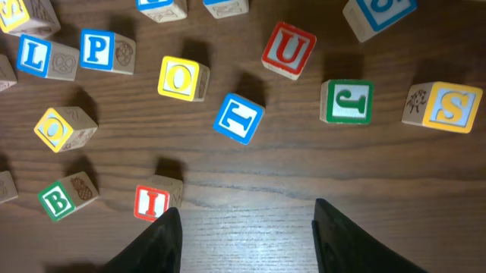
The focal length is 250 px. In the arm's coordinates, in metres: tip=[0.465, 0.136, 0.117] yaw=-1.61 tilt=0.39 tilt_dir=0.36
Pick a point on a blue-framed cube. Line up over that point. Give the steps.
Blue-framed cube: pixel (240, 114)
Going straight down, the gripper lands at: (263, 164)
Error right in the picture ≈ -0.015 m
Error up in the picture ≈ 0.043 m
Picture right, in the arm's axes = (cos(yaw), sin(yaw)) = (cos(-1.61), sin(-1.61)) = (-0.039, -0.999)
Picture up, in the arm's axes = (-sin(yaw), cos(yaw)) = (0.999, -0.039)
Move = error right × picture right + error up × picture up = -0.015 × (-0.039, -0.999) + 0.043 × (0.999, -0.039) = (0.044, 0.013) m
Goal = tip + move = (0.465, 0.136) + (0.044, 0.013) = (0.509, 0.149) m
Distance to move = √(0.044² + 0.013²) = 0.046 m
Lined up before the move (within 0.02 m)? 0.046 ≥ 0.02, so no
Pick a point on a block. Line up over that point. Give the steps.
Block: pixel (443, 102)
Going straight down, the gripper lands at: (263, 164)
Error right in the picture ≈ 0.121 m
Error up in the picture ≈ 0.053 m
Picture right, in the arm's axes = (cos(yaw), sin(yaw)) = (cos(-1.61), sin(-1.61)) = (-0.039, -0.999)
Picture up, in the arm's axes = (-sin(yaw), cos(yaw)) = (0.999, -0.039)
Move = error right × picture right + error up × picture up = 0.121 × (-0.039, -0.999) + 0.053 × (0.999, -0.039) = (0.048, -0.123) m
Goal = tip + move = (0.465, 0.136) + (0.048, -0.123) = (0.513, 0.013) m
Distance to move = √(0.048² + (-0.123)²) = 0.132 m
Lined up before the move (within 0.02 m)? 0.132 ≥ 0.02, so no
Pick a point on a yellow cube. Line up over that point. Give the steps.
Yellow cube: pixel (184, 74)
Going straight down, the gripper lands at: (263, 164)
Error right in the picture ≈ -0.058 m
Error up in the picture ≈ 0.074 m
Picture right, in the arm's axes = (cos(yaw), sin(yaw)) = (cos(-1.61), sin(-1.61)) = (-0.039, -0.999)
Picture up, in the arm's axes = (-sin(yaw), cos(yaw)) = (0.999, -0.039)
Move = error right × picture right + error up × picture up = -0.058 × (-0.039, -0.999) + 0.074 × (0.999, -0.039) = (0.076, 0.055) m
Goal = tip + move = (0.465, 0.136) + (0.076, 0.055) = (0.541, 0.191) m
Distance to move = √(0.076² + 0.055²) = 0.094 m
Lined up before the move (within 0.02 m)? 0.094 ≥ 0.02, so no
